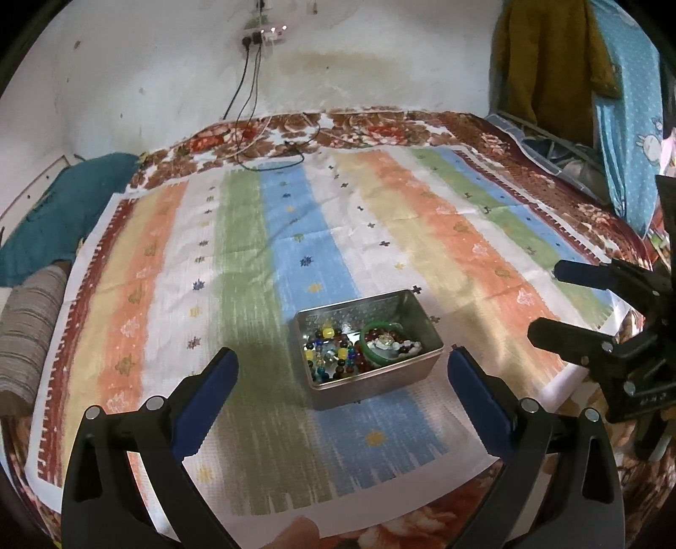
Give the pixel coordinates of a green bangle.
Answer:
(372,357)

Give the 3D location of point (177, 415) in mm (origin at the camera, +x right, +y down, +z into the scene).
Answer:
(-52, 43, 61)

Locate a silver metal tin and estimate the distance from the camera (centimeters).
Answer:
[422,365], 24.8 centimeters

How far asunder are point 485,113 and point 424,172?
2.924 ft

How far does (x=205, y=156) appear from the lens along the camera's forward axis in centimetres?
72.7

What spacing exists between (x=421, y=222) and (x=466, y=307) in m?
0.216

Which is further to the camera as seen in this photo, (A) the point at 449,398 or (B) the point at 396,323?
(B) the point at 396,323

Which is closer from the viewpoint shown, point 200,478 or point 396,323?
point 200,478

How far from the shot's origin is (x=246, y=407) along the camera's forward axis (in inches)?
9.77

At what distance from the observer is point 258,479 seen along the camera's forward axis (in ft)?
0.625

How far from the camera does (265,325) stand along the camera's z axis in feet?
1.083

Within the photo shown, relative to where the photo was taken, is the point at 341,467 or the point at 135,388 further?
the point at 135,388

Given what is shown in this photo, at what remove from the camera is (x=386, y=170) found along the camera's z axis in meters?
0.674

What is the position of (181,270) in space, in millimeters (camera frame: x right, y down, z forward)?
(-284, -16, 396)

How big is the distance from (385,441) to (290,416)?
10.4cm

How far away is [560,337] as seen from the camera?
9.3cm

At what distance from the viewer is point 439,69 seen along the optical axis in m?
0.845

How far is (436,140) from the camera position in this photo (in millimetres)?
877

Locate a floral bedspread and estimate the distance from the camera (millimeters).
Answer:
(486,127), 951 millimeters

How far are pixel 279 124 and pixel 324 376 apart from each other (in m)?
0.927

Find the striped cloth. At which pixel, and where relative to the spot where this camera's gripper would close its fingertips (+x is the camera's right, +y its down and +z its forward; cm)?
(422, 220), offset (16.5, -15.5, 37.7)
